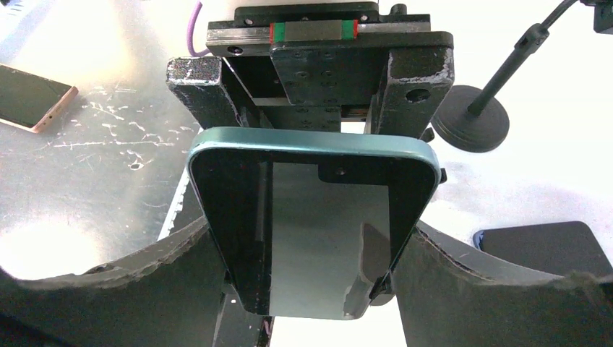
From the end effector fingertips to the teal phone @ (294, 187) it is 6.1 cm.
